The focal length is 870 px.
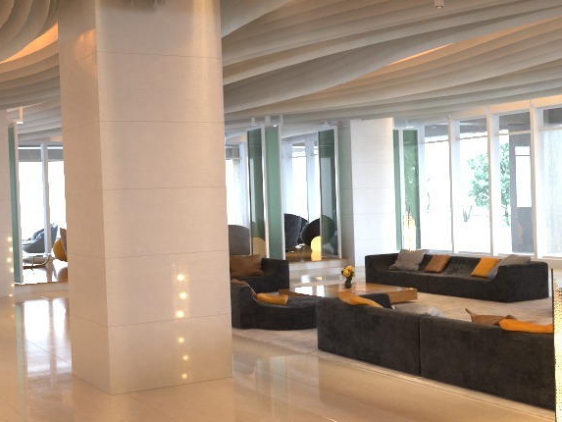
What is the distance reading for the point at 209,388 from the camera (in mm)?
8096

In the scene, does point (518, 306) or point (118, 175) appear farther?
point (518, 306)

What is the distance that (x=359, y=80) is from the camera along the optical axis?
634 inches

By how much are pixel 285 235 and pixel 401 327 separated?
1544 centimetres

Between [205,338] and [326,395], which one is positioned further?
[205,338]

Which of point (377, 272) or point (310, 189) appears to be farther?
point (310, 189)

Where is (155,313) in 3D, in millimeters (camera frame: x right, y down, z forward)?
(-1176, 961, 8165)

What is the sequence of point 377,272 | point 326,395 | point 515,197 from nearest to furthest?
point 326,395
point 377,272
point 515,197

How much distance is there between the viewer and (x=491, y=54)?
12.8 meters

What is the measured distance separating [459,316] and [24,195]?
52.6 ft

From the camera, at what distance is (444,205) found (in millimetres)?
21940

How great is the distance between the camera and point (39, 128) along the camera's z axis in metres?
20.7

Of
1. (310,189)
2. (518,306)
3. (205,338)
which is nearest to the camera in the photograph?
(205,338)

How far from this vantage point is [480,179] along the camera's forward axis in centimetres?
2077

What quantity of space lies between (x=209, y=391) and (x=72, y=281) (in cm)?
198

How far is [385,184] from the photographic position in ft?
69.7

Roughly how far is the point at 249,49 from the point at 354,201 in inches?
417

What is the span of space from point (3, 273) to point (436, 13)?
11220 mm

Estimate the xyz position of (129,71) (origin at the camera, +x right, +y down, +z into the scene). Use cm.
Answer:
(-139, -129, 805)

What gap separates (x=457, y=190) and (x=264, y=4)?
1393 cm

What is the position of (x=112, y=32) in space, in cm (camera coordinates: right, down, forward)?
(-154, -162, 797)

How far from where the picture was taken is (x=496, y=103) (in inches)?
708

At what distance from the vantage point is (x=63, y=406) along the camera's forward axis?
7.58 metres
